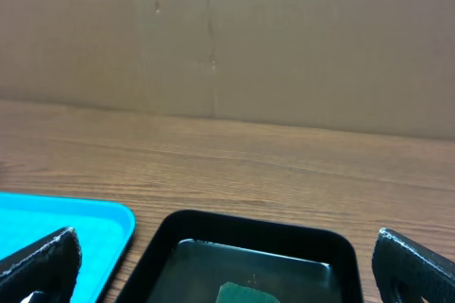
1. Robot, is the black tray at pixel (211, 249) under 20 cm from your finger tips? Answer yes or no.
No.
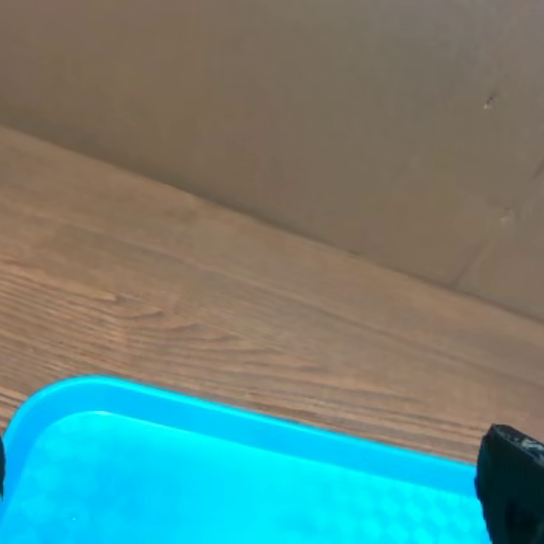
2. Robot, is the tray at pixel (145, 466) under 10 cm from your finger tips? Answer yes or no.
No.
